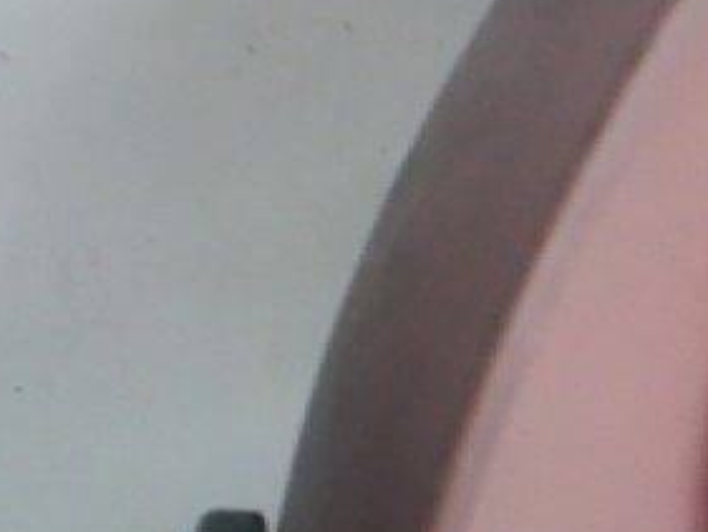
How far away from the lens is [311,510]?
0.092 metres

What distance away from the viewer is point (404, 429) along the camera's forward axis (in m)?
0.085

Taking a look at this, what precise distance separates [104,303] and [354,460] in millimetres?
148

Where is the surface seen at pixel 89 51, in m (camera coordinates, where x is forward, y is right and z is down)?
(0.209, -0.044, -0.036)

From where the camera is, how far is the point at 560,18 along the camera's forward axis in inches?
3.52

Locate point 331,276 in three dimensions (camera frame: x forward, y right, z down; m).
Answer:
(0.266, -0.005, 0.002)

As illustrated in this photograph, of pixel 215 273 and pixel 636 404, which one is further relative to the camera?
pixel 215 273

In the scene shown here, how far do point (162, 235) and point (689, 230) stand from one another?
120 mm

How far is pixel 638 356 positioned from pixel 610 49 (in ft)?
0.196

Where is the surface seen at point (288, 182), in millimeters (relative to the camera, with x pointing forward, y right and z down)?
(249, -13, -17)

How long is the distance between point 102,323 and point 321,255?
0.053 m

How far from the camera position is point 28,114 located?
20.6 centimetres

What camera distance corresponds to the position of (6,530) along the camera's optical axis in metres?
0.232

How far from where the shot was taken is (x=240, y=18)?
0.746 feet

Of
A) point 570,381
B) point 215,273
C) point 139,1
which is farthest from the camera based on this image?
point 215,273

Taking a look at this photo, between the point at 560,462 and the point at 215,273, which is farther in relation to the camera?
the point at 215,273

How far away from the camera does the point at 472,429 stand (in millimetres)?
81

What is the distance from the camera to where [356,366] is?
0.298ft

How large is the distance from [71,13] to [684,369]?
4.57 inches

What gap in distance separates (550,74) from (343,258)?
0.181 meters

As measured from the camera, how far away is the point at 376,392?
88mm

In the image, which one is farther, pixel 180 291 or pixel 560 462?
pixel 180 291

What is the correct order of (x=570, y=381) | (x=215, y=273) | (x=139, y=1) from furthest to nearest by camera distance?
(x=215, y=273)
(x=139, y=1)
(x=570, y=381)
